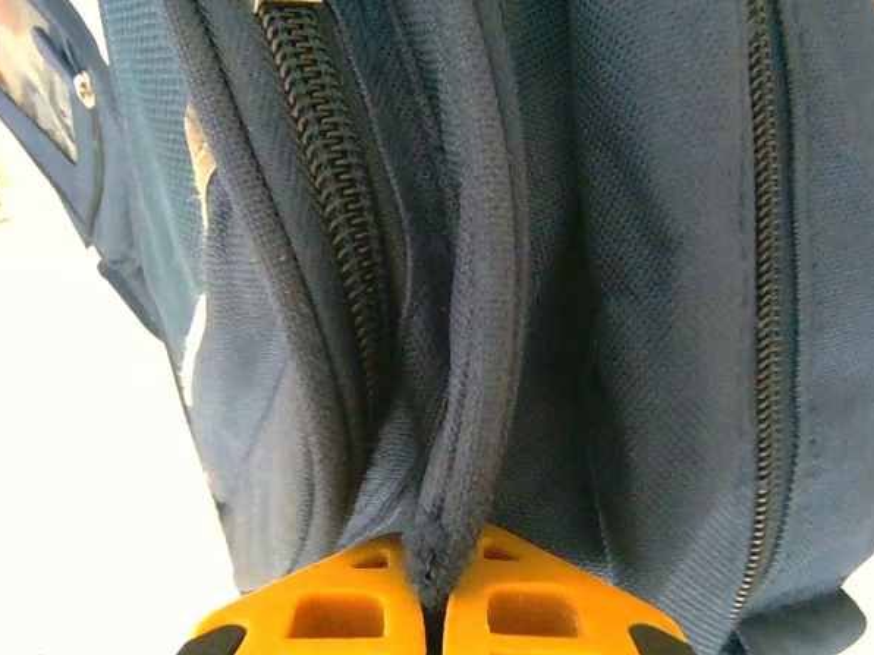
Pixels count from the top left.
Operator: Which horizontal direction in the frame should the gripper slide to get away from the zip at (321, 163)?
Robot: Right.
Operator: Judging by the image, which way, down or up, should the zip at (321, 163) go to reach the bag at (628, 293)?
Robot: Down.
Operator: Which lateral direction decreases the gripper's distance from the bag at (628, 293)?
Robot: Right.
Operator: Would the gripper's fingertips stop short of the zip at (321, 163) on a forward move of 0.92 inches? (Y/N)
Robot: N.
